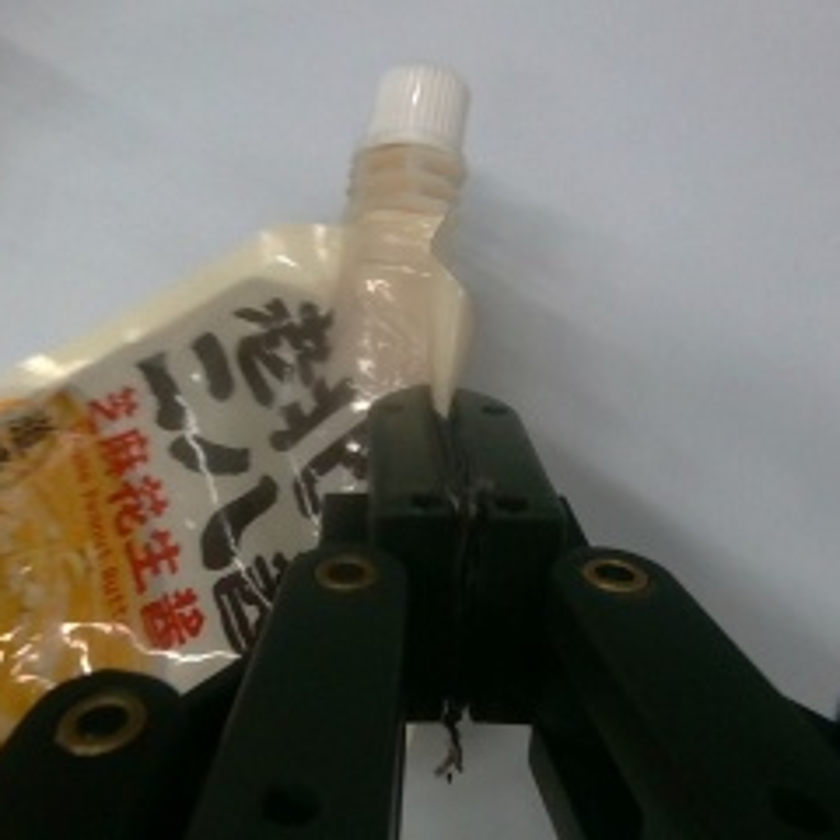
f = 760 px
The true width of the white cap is 1.6cm.
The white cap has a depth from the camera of 12.8cm.
